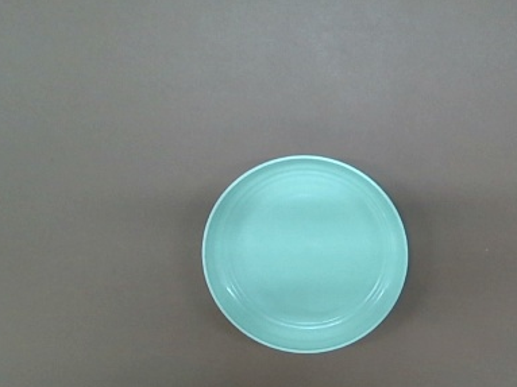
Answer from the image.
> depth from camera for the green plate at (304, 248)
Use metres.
0.518 m.
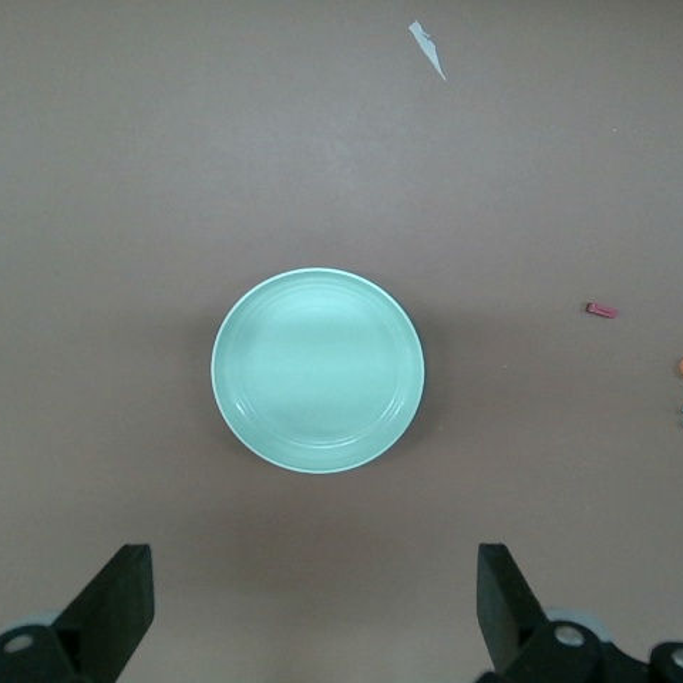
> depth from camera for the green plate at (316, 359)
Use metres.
0.526 m.
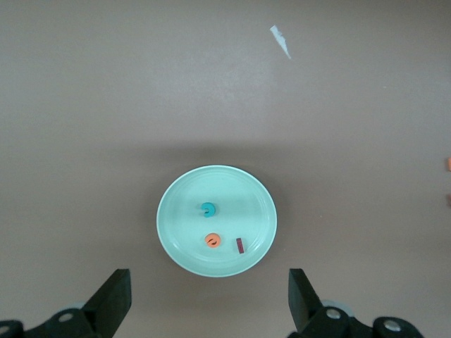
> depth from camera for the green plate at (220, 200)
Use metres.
0.458 m.
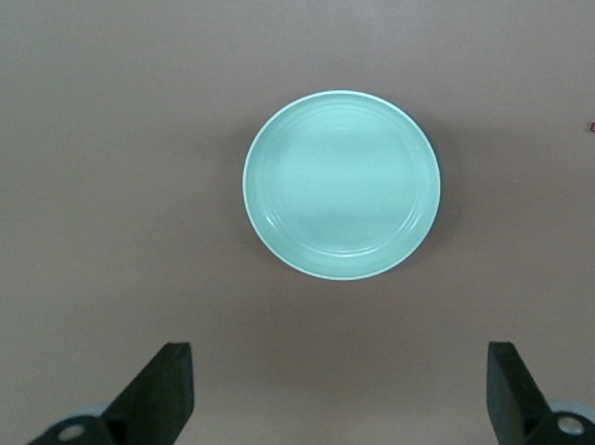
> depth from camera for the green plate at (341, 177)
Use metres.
0.515 m.
